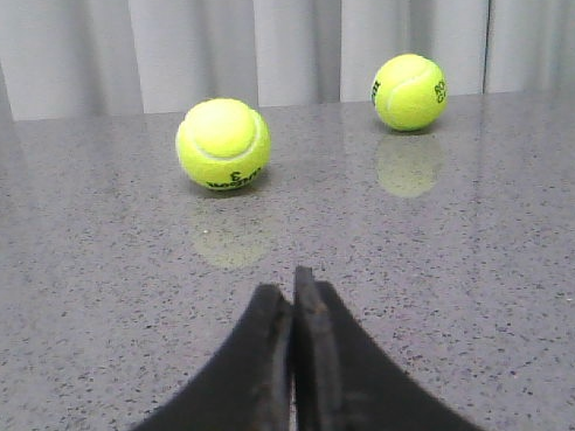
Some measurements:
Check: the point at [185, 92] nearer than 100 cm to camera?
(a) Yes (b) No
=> a
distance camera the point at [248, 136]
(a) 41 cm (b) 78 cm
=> a
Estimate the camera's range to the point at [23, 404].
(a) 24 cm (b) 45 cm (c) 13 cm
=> a
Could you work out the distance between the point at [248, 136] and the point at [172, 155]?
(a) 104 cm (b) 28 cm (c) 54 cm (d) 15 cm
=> d
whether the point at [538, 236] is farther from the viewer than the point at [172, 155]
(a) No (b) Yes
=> a
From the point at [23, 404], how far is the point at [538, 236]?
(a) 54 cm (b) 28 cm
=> b
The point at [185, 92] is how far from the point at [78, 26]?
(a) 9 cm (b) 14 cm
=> b
